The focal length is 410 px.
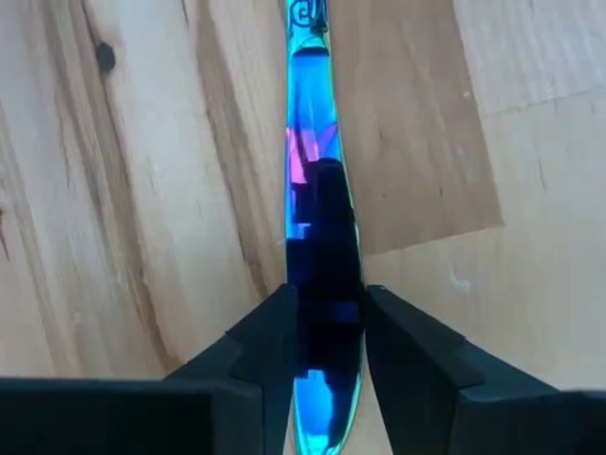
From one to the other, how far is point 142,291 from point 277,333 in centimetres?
5.3

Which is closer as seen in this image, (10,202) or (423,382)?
(423,382)

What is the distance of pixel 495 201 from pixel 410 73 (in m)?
0.038

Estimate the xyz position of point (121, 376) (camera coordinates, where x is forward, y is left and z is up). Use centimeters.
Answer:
(11.2, 5.1, -4.2)

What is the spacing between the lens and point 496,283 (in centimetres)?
10.4

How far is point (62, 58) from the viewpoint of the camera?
0.351 ft

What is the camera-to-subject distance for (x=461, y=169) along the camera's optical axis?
10.3 centimetres

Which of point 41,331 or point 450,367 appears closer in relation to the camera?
point 450,367

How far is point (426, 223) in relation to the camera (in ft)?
0.342

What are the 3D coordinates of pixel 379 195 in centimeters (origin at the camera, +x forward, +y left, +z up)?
(10.4, -1.9, 0.8)

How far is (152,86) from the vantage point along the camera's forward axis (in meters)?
0.106

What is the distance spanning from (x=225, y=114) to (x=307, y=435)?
3.39 inches

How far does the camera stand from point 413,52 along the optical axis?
0.102 meters

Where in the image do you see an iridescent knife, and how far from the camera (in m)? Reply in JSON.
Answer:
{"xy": [316, 190], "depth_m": 0.104}

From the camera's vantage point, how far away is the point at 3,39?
0.108 metres

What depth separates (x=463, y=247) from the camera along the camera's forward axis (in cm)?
10.4

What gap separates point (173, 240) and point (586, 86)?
110 mm
